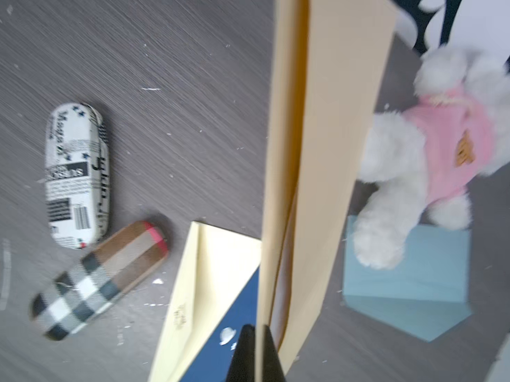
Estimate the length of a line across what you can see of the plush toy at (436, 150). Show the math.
Physical size ≈ 28.0 cm
Edges: (355, 253), (503, 67)
Apparent size = √((503 − 355)² + (253 − 67)²) = 238 px
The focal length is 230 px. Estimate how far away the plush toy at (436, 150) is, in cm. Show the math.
Depth = focal length × physical size / apparent size = 230 × 28.0 / 238 = 27.1 cm
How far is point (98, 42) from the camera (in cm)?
30.9
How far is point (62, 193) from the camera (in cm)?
26.7
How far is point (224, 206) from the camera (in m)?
0.321
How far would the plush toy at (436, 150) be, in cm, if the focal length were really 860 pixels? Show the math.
Depth = focal length × physical size / apparent size = 860 × 28.0 / 238 = 101.2 cm
